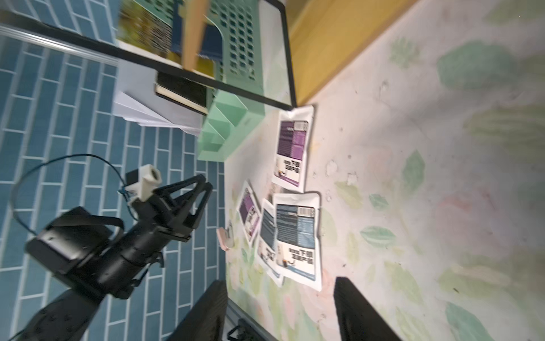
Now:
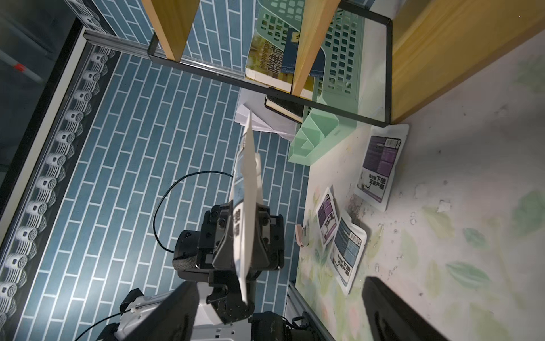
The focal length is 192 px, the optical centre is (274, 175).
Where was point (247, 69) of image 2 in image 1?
[119, 42]
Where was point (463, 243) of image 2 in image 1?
[371, 208]
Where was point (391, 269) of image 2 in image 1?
[316, 248]
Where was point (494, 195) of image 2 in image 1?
[388, 161]
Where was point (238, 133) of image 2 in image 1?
[124, 131]
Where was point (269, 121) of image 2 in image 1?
[166, 114]
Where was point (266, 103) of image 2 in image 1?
[157, 90]
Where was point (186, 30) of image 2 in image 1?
out of view
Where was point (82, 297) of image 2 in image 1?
out of view
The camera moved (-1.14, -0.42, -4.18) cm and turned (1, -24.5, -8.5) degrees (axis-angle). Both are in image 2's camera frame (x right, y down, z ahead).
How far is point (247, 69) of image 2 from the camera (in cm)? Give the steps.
Match in image 1: (119, 42)
Lens distortion: small, but non-square pixels can throw off triangulation
Estimated depth ~ 50.4 cm
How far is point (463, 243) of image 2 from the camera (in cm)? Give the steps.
Match in image 1: (371, 208)
Lens distortion: small
Corrected for the turn = (371, 208) rotated by (-1, 24.5, 8.5) degrees = (504, 254)
Parallax in x = 504 - 463 = 41 px
Pixels from centre = 504 - 274 = 230 px
Depth = (focal length * move right - pixels from centre * move ahead) / parallax = (192 * (-1.14) - 230 * (-4.18)) / 41 = (-218.88 - (-961.4)) / 41 = 742.52 / 41 = 18.1 cm
